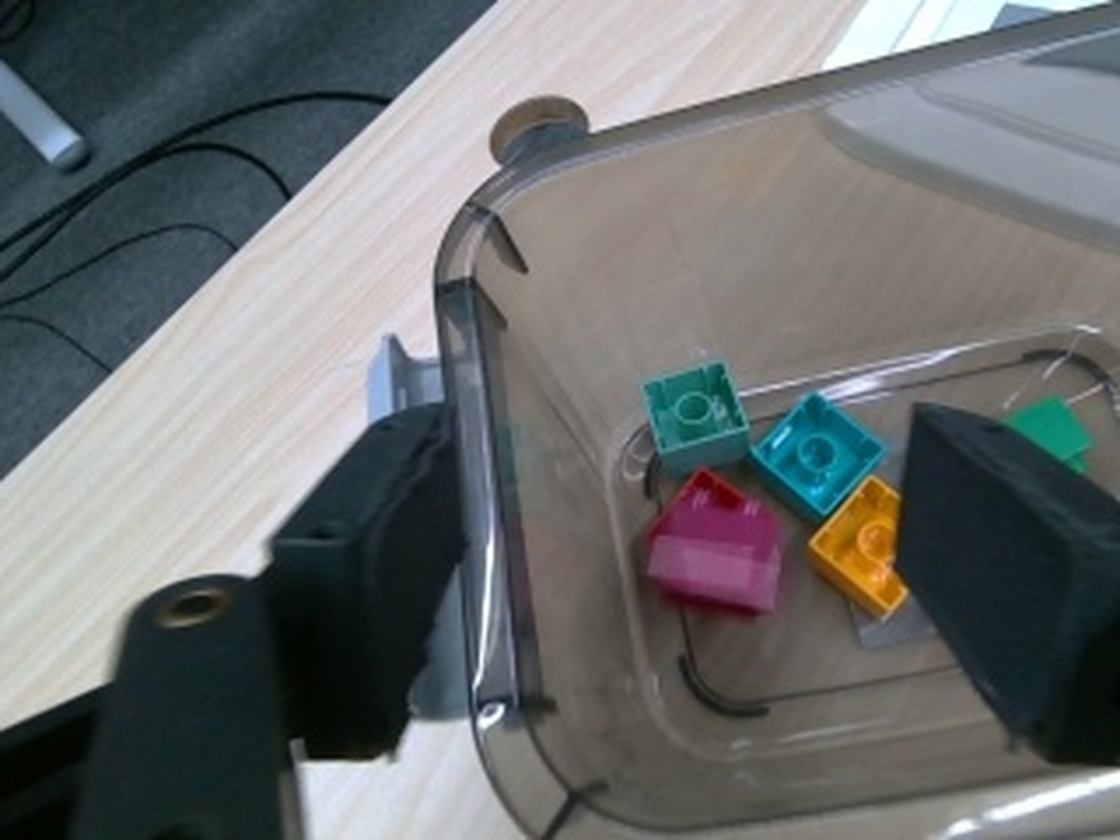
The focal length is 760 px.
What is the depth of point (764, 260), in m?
0.231
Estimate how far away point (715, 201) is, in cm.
20.5
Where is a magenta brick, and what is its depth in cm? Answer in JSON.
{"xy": [715, 544], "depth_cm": 25.0}
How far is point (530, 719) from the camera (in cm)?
13.7
